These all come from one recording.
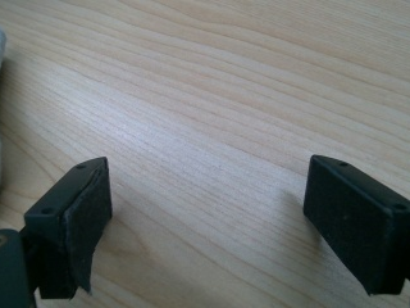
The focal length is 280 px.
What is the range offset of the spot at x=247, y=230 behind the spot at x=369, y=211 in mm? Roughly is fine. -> About 37 mm.
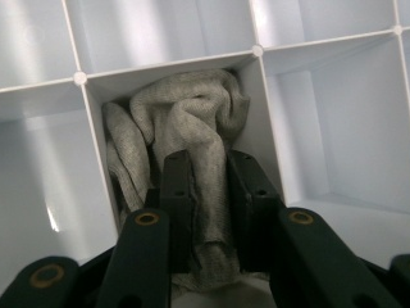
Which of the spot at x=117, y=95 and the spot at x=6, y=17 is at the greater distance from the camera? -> The spot at x=6, y=17.
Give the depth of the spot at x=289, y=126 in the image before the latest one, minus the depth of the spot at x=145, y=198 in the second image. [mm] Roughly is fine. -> 42 mm.
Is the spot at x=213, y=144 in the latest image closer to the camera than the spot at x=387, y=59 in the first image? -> Yes.
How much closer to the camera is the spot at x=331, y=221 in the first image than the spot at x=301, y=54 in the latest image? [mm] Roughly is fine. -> 34 mm.
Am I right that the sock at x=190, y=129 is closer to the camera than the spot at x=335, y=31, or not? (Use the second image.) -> Yes.
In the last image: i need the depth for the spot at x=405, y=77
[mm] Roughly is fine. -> About 113 mm.
